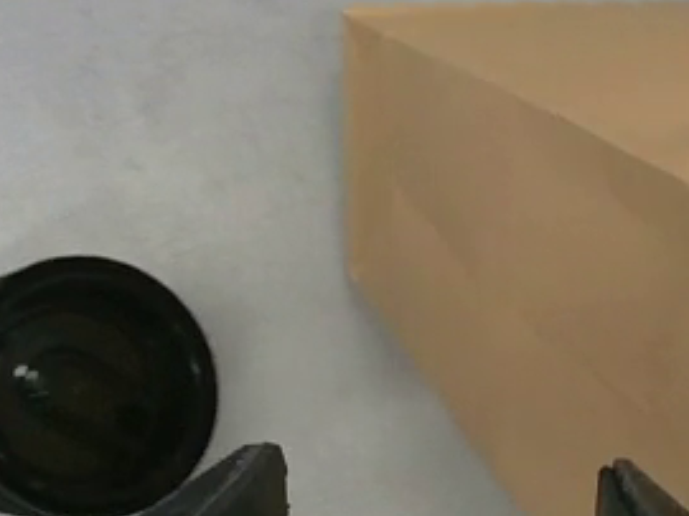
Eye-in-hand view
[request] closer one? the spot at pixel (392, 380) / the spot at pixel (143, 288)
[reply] Should be the spot at pixel (143, 288).
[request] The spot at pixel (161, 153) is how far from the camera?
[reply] Somewhere near 44.6 cm.
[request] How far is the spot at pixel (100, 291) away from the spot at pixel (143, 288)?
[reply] Around 1.5 cm.
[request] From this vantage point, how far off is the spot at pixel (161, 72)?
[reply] The camera is 45.0 cm from the spot at pixel (161, 72).
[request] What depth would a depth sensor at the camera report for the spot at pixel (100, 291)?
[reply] 35.7 cm or so.
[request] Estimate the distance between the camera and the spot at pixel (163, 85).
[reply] It's 45.0 cm away.
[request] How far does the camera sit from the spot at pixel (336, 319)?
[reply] That's 44.9 cm.
